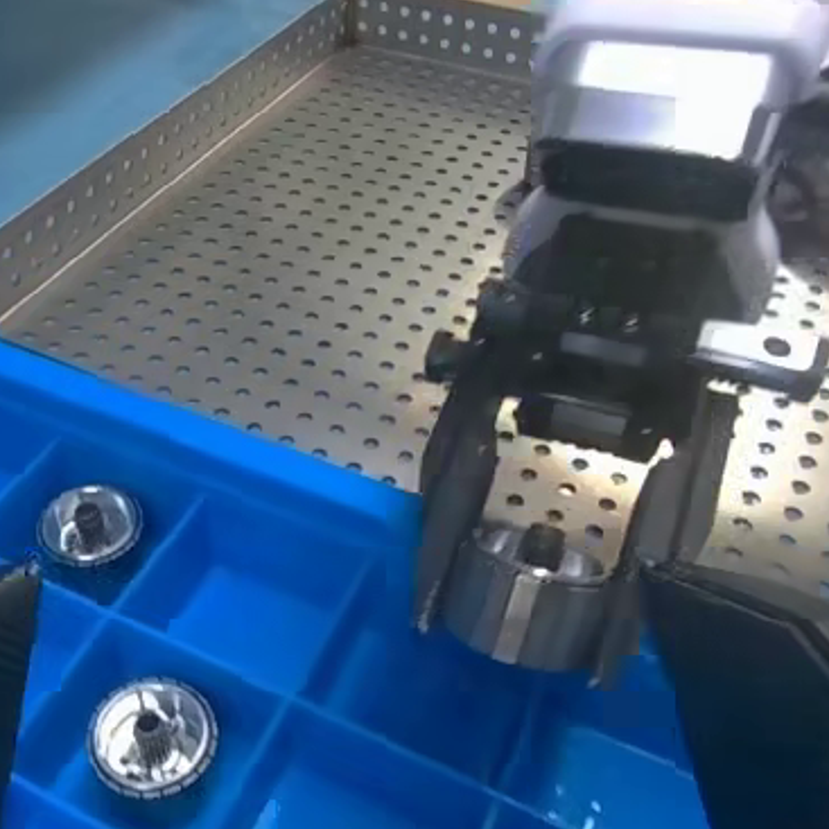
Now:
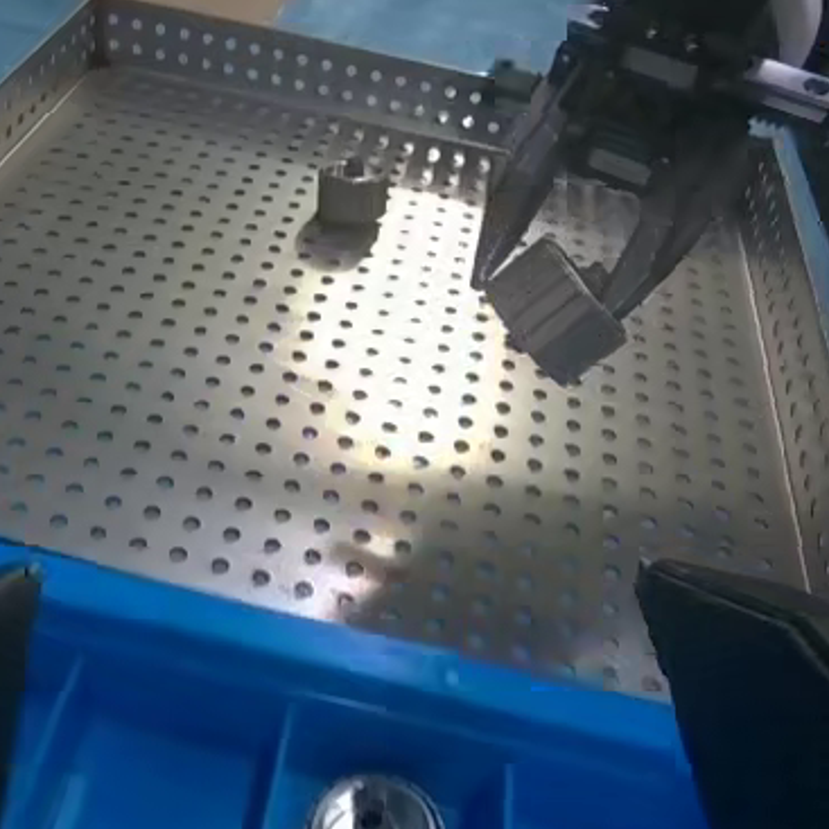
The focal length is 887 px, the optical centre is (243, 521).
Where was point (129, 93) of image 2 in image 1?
[367, 69]
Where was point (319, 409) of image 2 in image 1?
hidden
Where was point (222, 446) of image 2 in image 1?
[380, 370]
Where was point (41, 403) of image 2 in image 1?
[230, 322]
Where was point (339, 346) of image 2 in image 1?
hidden
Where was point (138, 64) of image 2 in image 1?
[383, 44]
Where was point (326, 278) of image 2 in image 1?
hidden
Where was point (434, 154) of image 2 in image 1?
hidden
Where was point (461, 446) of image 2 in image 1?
hidden
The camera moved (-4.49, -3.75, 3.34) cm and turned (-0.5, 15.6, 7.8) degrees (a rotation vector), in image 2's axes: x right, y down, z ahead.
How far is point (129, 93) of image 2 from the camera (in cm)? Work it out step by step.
Match in image 1: (367, 69)
Lens distortion: too large to triangulate
Depth: about 50.9 cm
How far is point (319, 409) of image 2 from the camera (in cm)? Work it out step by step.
Match in image 1: hidden, so can't triangulate
Depth: about 35.8 cm
